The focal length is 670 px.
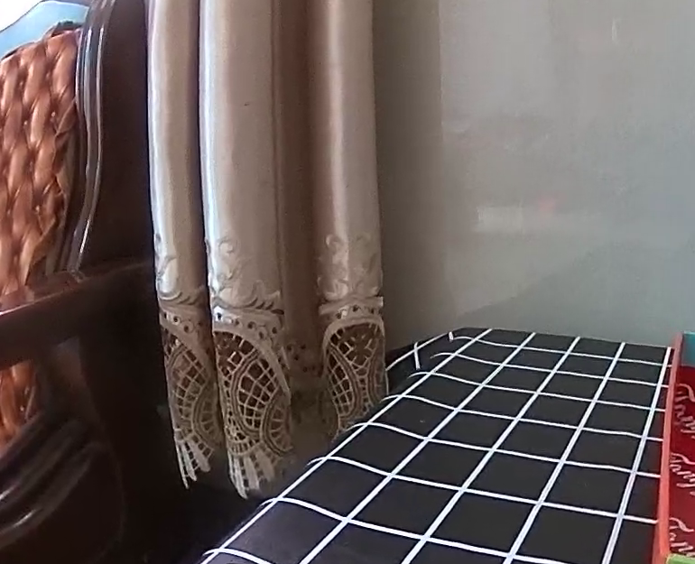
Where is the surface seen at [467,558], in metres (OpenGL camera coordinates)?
(0.047, -0.112, -0.254)

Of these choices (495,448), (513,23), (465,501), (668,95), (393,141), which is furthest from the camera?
(393,141)

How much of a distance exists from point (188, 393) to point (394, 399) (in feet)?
0.800

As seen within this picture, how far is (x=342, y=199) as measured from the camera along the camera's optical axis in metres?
0.602

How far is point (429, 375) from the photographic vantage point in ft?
1.537

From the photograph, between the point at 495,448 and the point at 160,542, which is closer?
the point at 495,448

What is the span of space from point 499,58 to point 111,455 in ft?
1.768

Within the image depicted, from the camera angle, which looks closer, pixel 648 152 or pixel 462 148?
pixel 648 152

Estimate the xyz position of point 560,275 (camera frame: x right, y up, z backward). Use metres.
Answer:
(0.192, 0.008, -0.596)

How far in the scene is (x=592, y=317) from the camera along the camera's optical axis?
585mm

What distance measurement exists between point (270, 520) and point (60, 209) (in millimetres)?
494

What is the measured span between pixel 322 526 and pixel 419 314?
1.321 ft

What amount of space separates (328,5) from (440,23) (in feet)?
0.372

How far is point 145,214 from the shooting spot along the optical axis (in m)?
0.686

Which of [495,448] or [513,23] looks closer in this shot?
[495,448]

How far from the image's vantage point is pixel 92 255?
658 mm

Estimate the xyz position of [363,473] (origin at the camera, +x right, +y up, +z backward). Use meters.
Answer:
(0.007, -0.097, -0.336)

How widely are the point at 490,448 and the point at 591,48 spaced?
383 millimetres

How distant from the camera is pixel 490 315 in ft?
2.085

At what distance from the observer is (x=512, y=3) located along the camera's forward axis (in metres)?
0.576

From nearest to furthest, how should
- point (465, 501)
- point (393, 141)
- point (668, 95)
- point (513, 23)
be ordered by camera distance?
point (465, 501)
point (668, 95)
point (513, 23)
point (393, 141)

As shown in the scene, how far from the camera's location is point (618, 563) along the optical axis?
23.8 cm

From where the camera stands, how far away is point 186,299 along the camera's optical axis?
58.3 cm
